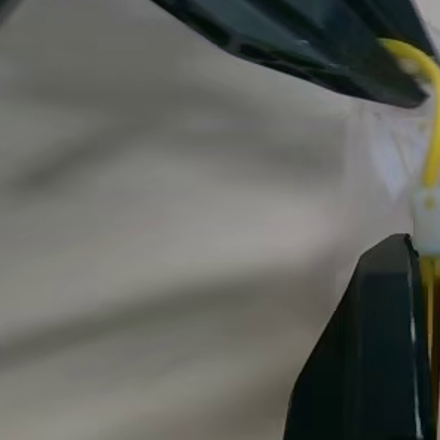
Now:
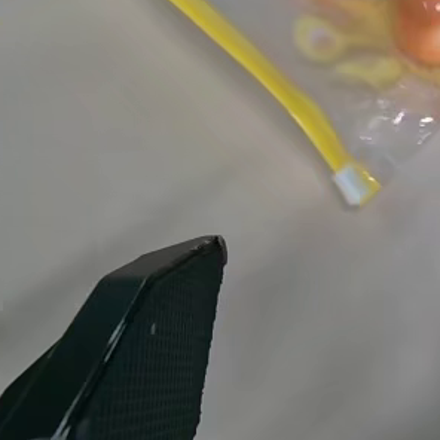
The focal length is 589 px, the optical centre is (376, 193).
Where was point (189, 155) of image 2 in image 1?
out of view
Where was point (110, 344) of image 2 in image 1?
on the gripper
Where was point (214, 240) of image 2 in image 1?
on the gripper
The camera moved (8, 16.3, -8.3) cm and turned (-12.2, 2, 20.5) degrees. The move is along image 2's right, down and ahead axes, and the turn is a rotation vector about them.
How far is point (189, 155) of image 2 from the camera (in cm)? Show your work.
In image 1: out of view, so can't triangulate
Depth ≈ 18.9 cm
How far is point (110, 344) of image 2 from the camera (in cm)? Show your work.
In image 1: it moves with the camera, so can't triangulate
Depth ≈ 6.3 cm
